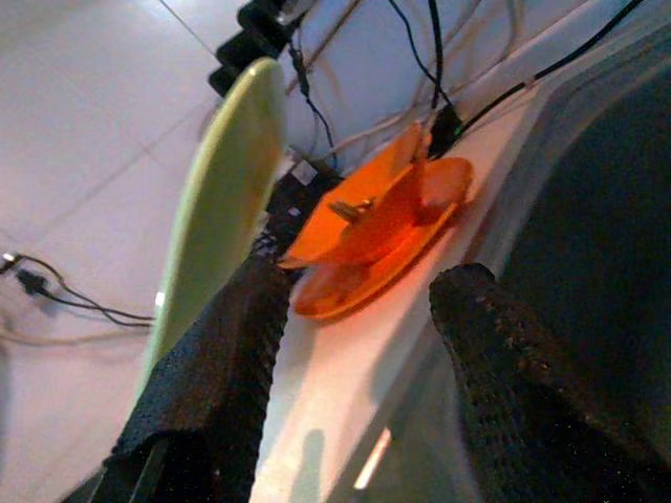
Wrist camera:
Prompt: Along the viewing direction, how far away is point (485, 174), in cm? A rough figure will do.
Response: 39

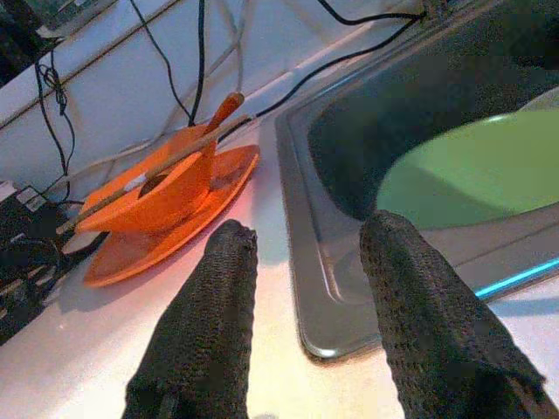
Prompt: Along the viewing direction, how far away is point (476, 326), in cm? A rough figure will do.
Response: 6

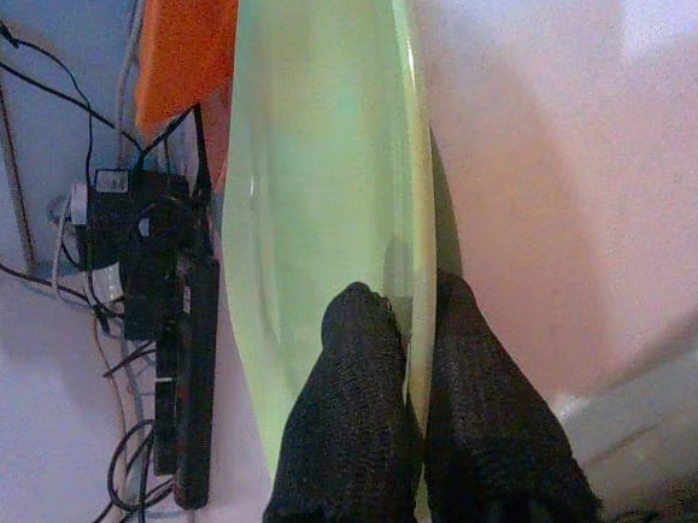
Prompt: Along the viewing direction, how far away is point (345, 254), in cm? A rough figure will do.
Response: 14

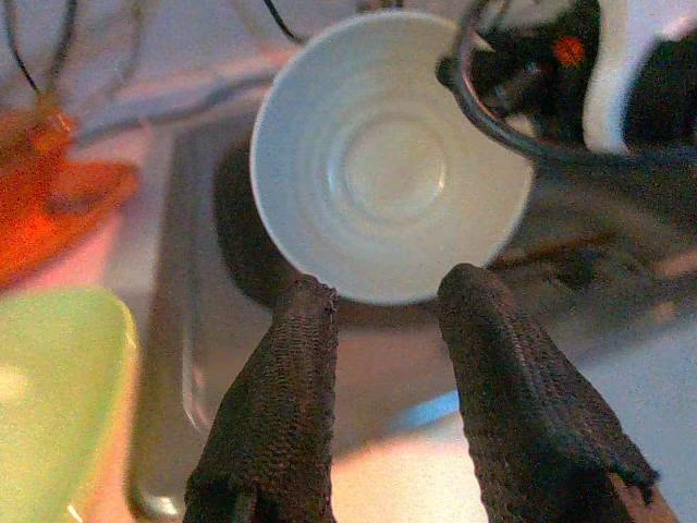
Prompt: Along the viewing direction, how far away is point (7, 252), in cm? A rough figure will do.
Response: 30

